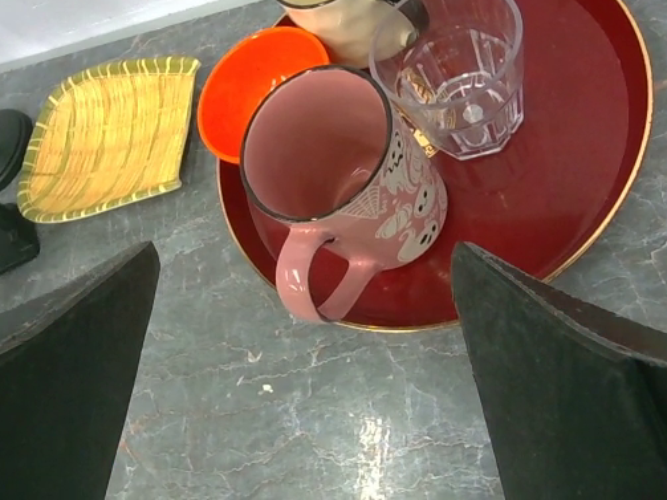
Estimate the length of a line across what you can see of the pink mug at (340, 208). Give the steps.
Physical span ≈ 12.5 cm
Opposite edges: (267, 97), (381, 269)
Apparent span = √((381 − 267)² + (269 − 97)²) = 206 px
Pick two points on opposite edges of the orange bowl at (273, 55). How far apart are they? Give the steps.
Physical span ≈ 10.9 cm
Opposite edges: (203, 140), (302, 29)
Apparent span = √((302 − 203)² + (140 − 29)²) = 149 px
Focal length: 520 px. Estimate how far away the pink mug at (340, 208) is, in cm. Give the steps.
Distance from the camera = focal length × physical span / apparent span = 520 × 12.5 / 206 = 31.6 cm
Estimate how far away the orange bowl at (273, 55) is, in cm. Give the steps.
Distance from the camera = focal length × physical span / apparent span = 520 × 10.9 / 149 = 38.0 cm
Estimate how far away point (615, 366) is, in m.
0.070
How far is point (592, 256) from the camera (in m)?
0.295
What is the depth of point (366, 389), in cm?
32.5
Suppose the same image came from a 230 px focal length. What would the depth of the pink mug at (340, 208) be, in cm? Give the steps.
Distance from the camera = focal length × physical span / apparent span = 230 × 12.5 / 206 = 14.0 cm
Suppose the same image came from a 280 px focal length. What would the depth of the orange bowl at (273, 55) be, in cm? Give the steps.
Distance from the camera = focal length × physical span / apparent span = 280 × 10.9 / 149 = 20.5 cm
